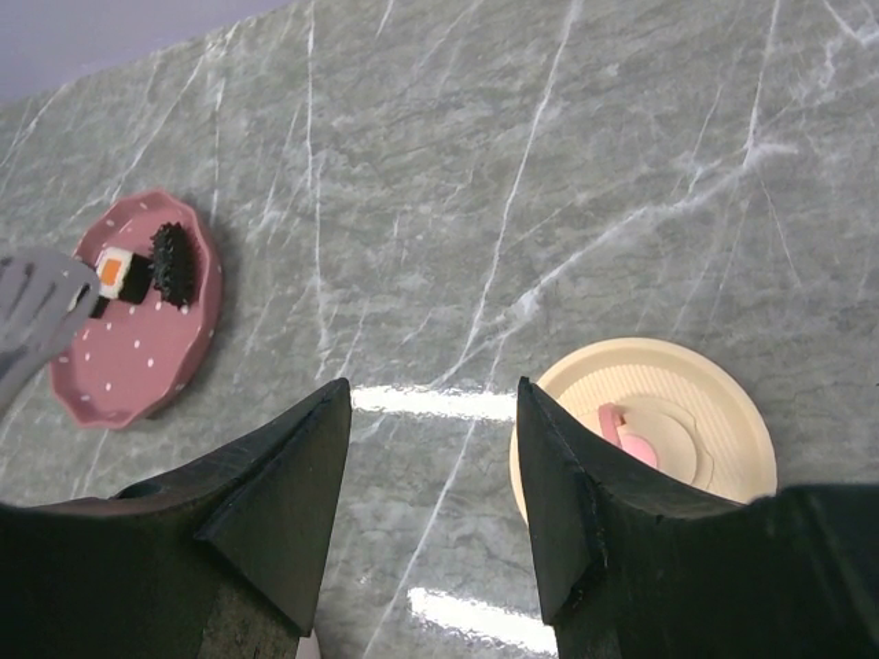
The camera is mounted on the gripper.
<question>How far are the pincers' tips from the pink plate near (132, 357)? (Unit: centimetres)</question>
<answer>approx. 37.3 centimetres</answer>
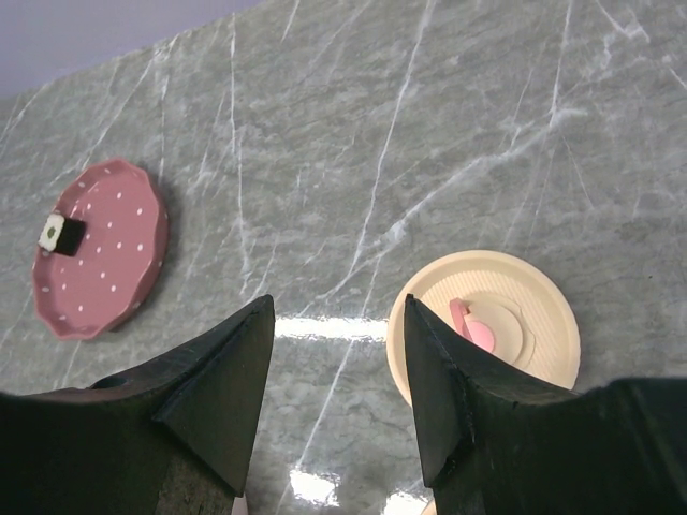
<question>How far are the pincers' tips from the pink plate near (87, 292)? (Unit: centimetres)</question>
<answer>approx. 40.3 centimetres</answer>
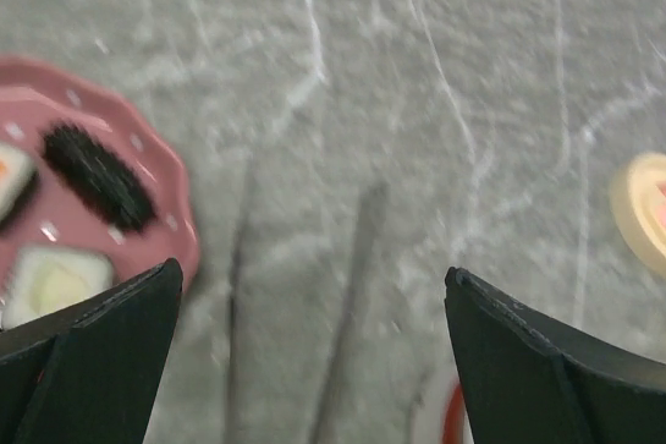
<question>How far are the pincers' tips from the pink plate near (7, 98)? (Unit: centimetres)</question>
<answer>approx. 21.9 centimetres</answer>
